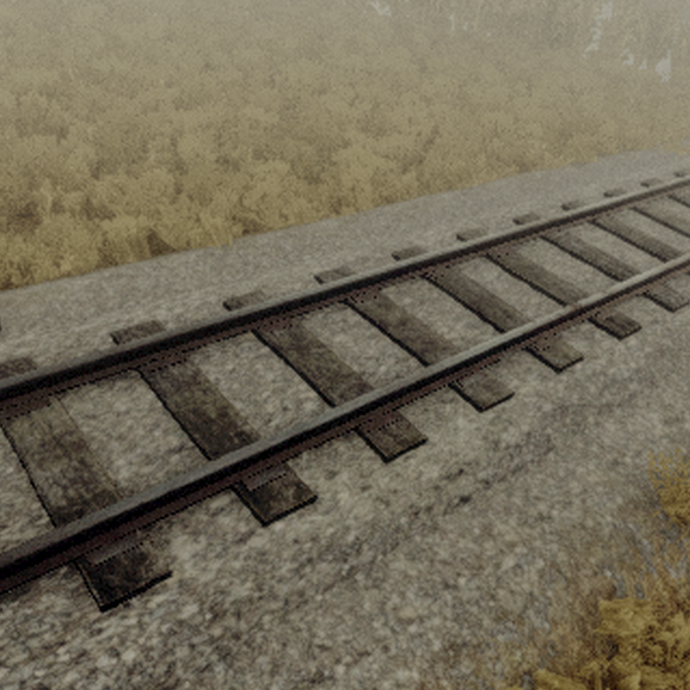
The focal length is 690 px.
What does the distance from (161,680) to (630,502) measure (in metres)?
3.54

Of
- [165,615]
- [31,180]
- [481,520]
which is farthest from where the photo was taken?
[31,180]

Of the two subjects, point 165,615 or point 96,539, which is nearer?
point 165,615

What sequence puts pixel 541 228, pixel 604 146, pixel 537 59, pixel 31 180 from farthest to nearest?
pixel 537 59
pixel 604 146
pixel 31 180
pixel 541 228

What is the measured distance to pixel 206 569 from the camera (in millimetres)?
4485

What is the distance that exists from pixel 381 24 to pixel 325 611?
1770 centimetres

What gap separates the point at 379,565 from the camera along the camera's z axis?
4.73 metres

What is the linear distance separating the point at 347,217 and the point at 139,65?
288 inches

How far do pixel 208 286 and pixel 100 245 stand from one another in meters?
1.37

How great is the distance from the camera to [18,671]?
396cm

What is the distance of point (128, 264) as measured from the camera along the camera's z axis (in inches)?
308

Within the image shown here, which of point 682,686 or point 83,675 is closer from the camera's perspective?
point 83,675

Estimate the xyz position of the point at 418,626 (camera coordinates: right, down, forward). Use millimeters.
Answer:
(484, 1761, 4370)

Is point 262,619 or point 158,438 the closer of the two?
point 262,619

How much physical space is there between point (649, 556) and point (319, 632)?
8.40ft

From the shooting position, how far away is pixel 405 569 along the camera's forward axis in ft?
15.4

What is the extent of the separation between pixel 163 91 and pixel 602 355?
30.5 feet

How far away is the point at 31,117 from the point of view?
424 inches

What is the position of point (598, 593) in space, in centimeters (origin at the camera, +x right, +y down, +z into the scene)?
(180, 176, 474)

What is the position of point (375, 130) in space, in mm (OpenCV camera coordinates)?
(588, -3788, 12173)

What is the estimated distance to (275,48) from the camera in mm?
14581

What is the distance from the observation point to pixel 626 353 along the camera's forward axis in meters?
6.67

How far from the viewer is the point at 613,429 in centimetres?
595
